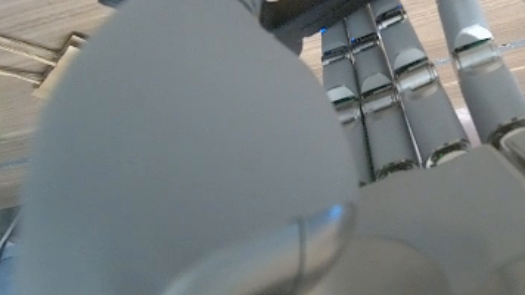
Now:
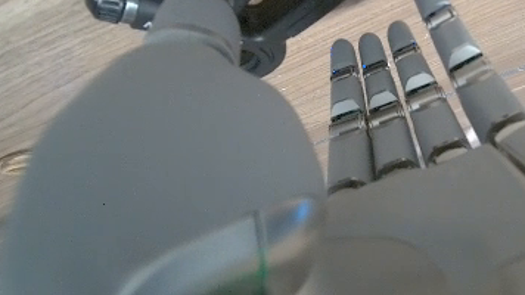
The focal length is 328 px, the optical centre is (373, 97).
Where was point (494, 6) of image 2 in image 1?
out of view
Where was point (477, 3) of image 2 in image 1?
out of view
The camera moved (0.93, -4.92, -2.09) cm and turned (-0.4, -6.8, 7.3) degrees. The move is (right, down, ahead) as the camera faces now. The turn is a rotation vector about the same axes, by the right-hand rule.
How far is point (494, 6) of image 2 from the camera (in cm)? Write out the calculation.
In image 1: out of view, so can't triangulate
Depth by eye ≈ 26.2 cm
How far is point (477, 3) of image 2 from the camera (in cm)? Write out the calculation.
In image 1: out of view, so can't triangulate
Depth by eye ≈ 25.1 cm
